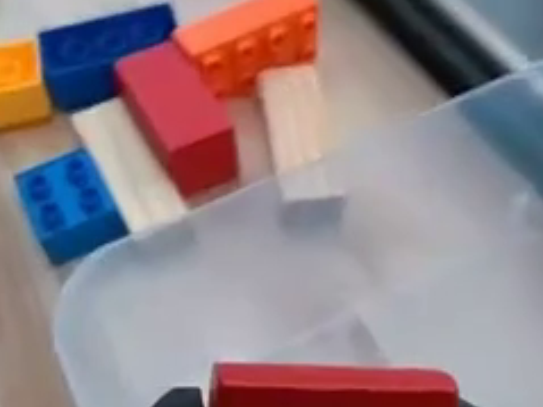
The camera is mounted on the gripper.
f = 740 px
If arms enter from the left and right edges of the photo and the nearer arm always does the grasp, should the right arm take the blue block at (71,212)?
no
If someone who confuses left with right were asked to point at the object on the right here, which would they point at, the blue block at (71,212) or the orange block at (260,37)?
the blue block
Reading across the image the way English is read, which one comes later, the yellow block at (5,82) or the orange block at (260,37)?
the orange block
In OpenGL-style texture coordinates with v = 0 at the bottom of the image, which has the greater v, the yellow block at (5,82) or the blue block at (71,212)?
the yellow block
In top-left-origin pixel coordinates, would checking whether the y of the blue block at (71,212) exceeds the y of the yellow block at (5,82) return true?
yes
